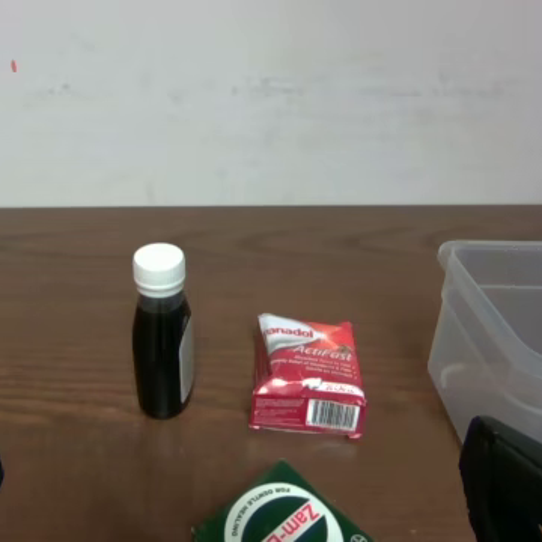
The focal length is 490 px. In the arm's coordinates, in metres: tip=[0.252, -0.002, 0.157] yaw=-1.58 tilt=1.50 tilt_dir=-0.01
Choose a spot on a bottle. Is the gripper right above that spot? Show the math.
Bottle: pixel (163, 315)
Going straight down, the gripper lands: below the image
Offset right in the image: about -0.030 m
Offset up in the image: about 0.167 m
Image right, in the arm's axes = (cos(yaw), sin(yaw)) = (cos(-1.58), sin(-1.58)) = (-0.009, -1.000)
Image up, in the arm's axes = (-sin(yaw), cos(yaw)) = (1.000, -0.009)
Move = offset right * image right + offset up * image up = -0.030 * (-0.009, -1.000) + 0.167 * (1.000, -0.009) = (0.167, 0.028) m
Target = tip + move = (0.252, -0.002) + (0.167, 0.028) = (0.419, 0.026) m
Distance to move = sqrt(0.167^2 + 0.028^2) = 0.169 m
Lined up (within 0.02 m)? 0.169 >= 0.02, so no
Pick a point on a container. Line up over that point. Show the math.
Container: pixel (538, 295)
Going straight down, the gripper lands: below the image
Offset right in the image: about 0.205 m
Offset up in the image: about 0.194 m
Image right, in the arm's axes = (cos(yaw), sin(yaw)) = (cos(-1.58), sin(-1.58)) = (-0.009, -1.000)
Image up, in the arm's axes = (-sin(yaw), cos(yaw)) = (1.000, -0.009)
Move = offset right * image right + offset up * image up = 0.205 * (-0.009, -1.000) + 0.194 * (1.000, -0.009) = (0.192, -0.207) m
Target = tip + move = (0.252, -0.002) + (0.192, -0.207) = (0.444, -0.209) m
Distance to move = sqrt(0.192^2 + (-0.207)^2) = 0.282 m
Lined up to begin with (within 0.02 m)? 0.282 >= 0.02, so no
